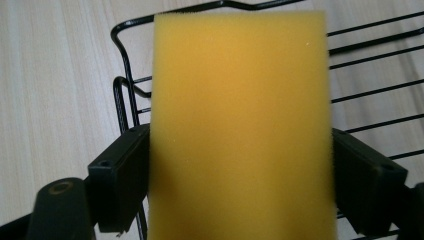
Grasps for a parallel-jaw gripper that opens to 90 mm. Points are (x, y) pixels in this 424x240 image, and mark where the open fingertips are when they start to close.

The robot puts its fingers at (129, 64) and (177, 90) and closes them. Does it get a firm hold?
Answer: No

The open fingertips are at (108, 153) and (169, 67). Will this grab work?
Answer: No

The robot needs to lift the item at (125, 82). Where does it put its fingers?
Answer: [[110, 92], [157, 121]]

